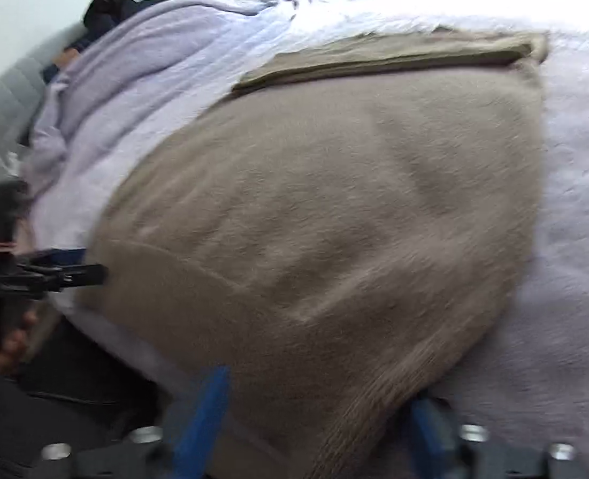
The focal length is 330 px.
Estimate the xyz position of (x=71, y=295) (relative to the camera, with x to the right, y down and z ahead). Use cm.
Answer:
(-24.8, 5.3, 29.8)

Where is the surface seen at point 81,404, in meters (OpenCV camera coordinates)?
(-0.207, 0.148, 0.234)

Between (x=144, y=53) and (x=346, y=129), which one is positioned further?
(x=144, y=53)

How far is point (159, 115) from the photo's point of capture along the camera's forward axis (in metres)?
0.59

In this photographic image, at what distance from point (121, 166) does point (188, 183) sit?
272 mm

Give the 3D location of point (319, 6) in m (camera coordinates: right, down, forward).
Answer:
(0.091, -1.010, 1.141)

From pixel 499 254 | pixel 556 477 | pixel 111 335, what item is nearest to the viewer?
pixel 556 477

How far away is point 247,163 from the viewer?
0.23 metres

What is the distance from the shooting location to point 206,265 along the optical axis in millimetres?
171

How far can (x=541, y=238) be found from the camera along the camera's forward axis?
100 millimetres

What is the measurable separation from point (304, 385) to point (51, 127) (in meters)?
0.92

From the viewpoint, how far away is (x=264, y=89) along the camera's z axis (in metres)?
0.42

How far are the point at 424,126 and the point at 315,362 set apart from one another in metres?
0.15

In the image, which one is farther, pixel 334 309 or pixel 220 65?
pixel 220 65

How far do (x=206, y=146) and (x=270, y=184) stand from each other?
0.15 m

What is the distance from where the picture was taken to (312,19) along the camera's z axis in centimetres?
99.7

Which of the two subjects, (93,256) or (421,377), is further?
(93,256)

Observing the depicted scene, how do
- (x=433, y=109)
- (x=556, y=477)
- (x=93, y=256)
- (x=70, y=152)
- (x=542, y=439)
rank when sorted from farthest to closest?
(x=70, y=152)
(x=93, y=256)
(x=433, y=109)
(x=542, y=439)
(x=556, y=477)

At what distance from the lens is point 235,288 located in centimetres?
14.9

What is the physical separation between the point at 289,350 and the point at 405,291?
0.05 m

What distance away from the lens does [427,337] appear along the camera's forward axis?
0.314 ft

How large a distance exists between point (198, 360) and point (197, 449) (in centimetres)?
8.8

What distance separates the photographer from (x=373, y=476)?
9.0 centimetres
